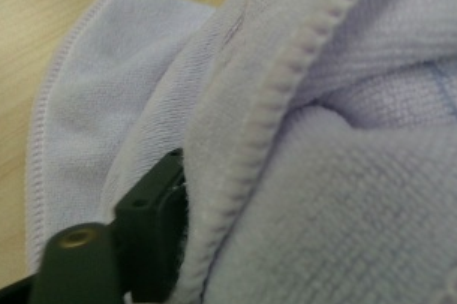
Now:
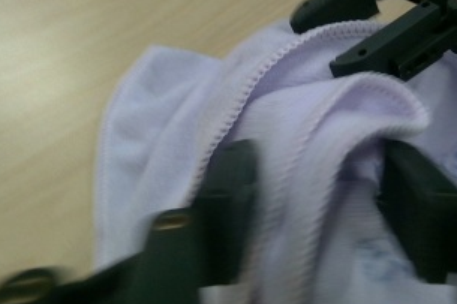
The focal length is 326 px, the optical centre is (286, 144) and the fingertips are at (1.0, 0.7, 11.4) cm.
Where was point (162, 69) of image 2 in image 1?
[126, 21]
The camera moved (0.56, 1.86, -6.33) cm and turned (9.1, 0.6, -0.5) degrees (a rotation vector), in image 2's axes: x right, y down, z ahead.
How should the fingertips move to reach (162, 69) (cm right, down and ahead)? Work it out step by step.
In image 1: (126, 21)
Lens distortion: small
With the camera's turn undone = (126, 21) rotated by (-9.1, -0.6, 0.5) degrees = (130, 75)
Parallax in x = 130 - 162 = -32 px
Pixels from centre = 130 - 286 = -156 px
Depth = (focal length * move right - pixels from centre * move ahead) / parallax = (326 * 0.56 - (-156) * (-6.33)) / (-32) = (182.56 - 987.48) / (-32) = -804.92 / (-32) = 25.2 cm
Right of the camera = (x - centre x) * depth / focal length = (162 - 286) * 25.2 / 326 = -9.6 cm
Down from the camera = (y - centre y) * depth / focal length = (69 - 144) * 25.2 / 326 = -5.8 cm
Offset = (right, down, depth) - fingertips = (-9.6, -5.8, 25.2) - (1.0, 0.7, 11.4) = (-10.6, -6.5, 13.8) cm
If I closed now, would that point be between the fingertips? no
